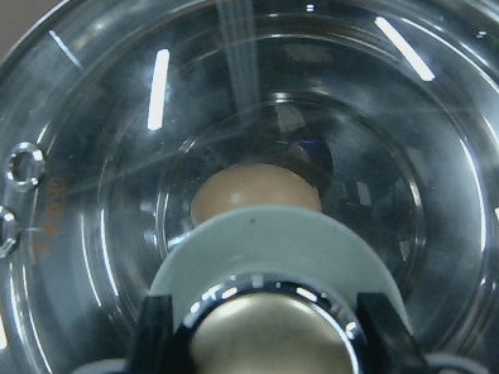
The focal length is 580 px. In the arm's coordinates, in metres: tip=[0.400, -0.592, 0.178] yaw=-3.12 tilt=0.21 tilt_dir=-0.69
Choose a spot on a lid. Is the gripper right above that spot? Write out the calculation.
Lid: pixel (454, 130)
Going straight down, the gripper lands at: (264, 330)
Offset right in the image ≈ 0.066 m
Offset up in the image ≈ 0.055 m
Image right, in the arm's axes = (cos(yaw), sin(yaw)) = (cos(-3.12), sin(-3.12)) = (-1.000, -0.022)
Image up, in the arm's axes = (-sin(yaw), cos(yaw)) = (0.022, -1.000)
Move = offset right * image right + offset up * image up = 0.066 * (-1.000, -0.022) + 0.055 * (0.022, -1.000) = (-0.065, -0.056) m
Target = tip + move = (0.400, -0.592) + (-0.065, -0.056) = (0.335, -0.648) m
Distance to move = sqrt((-0.065)^2 + (-0.056)^2) = 0.086 m
Lined up (within 0.02 m)? 0.086 >= 0.02, so no
